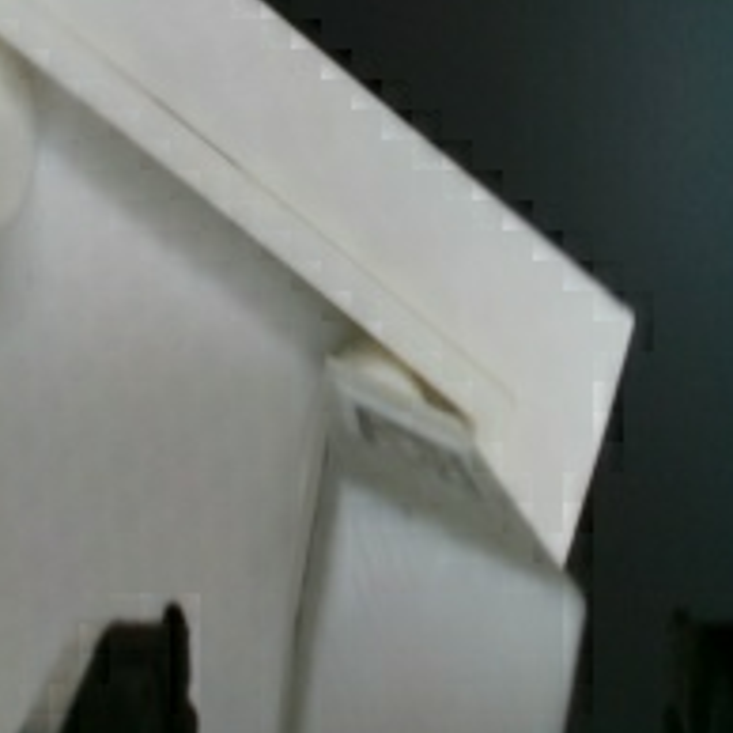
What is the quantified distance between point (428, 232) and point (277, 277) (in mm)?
47

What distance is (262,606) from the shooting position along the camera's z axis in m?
0.17

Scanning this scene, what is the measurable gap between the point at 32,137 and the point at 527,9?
0.425ft

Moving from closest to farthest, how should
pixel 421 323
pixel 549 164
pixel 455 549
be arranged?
pixel 455 549 < pixel 421 323 < pixel 549 164

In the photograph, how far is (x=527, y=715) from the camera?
8.2 cm

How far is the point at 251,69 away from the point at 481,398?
0.215ft

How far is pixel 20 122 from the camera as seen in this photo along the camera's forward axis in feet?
0.50

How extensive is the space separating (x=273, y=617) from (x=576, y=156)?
0.11 m

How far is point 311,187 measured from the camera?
0.13 meters

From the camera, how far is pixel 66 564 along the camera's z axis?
0.17 metres

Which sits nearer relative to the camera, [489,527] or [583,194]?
[489,527]

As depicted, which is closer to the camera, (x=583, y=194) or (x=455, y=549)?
(x=455, y=549)

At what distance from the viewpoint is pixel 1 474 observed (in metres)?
0.17

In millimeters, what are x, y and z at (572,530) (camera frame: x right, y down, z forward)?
(48, 22, 139)

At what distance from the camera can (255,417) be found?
164 millimetres

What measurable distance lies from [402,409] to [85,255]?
9.2 centimetres

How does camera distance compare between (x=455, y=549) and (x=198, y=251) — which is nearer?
(x=455, y=549)

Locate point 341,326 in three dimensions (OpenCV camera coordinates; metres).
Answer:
(-0.007, -0.006, 0.161)

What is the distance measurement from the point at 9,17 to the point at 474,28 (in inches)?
4.24

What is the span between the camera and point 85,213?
0.16 m

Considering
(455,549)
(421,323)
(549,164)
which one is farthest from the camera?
(549,164)

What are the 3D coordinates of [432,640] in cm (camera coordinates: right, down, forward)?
(0.9, 2.1, 8.1)

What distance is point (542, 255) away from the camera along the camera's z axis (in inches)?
5.21
